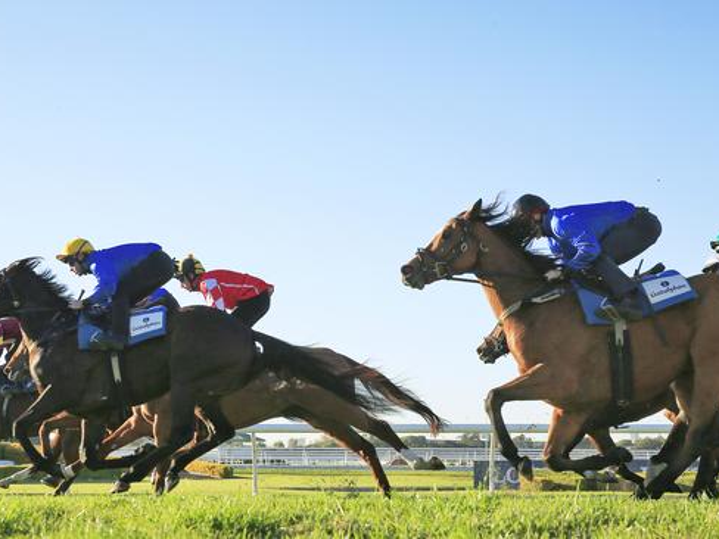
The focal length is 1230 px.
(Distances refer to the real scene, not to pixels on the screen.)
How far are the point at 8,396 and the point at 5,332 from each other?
0.91 meters

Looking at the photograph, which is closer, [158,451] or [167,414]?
[158,451]

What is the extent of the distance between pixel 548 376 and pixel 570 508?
170 centimetres

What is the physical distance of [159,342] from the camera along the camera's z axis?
418 inches

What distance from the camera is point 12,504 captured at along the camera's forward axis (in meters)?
7.68

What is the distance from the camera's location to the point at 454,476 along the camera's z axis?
23.7 meters

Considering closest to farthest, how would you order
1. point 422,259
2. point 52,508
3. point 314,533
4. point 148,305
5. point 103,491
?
1. point 314,533
2. point 52,508
3. point 422,259
4. point 148,305
5. point 103,491

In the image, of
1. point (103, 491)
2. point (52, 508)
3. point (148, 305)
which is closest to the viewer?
point (52, 508)

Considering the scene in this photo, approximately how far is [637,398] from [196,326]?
380cm

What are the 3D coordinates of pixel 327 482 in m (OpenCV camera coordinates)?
(-0.49, 3.32, 19.18)

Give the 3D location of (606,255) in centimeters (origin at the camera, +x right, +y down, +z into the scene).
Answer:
(184, -10, 919)

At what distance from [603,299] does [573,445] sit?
110 centimetres

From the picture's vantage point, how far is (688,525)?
6386 mm

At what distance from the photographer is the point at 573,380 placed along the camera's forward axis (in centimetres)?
866

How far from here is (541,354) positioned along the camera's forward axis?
875 centimetres

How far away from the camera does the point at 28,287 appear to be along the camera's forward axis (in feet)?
38.0

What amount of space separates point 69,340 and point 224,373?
4.73 ft

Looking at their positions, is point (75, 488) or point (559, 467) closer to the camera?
point (559, 467)

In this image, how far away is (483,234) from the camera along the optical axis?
9.53 metres

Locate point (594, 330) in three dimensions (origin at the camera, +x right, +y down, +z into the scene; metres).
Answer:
(1.70, 0.44, 8.91)

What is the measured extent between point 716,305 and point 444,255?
206 cm

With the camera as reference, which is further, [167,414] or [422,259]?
[167,414]

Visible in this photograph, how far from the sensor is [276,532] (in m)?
6.43
